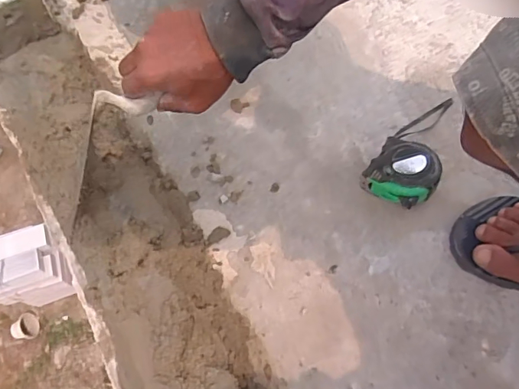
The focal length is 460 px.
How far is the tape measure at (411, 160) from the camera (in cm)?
58.9
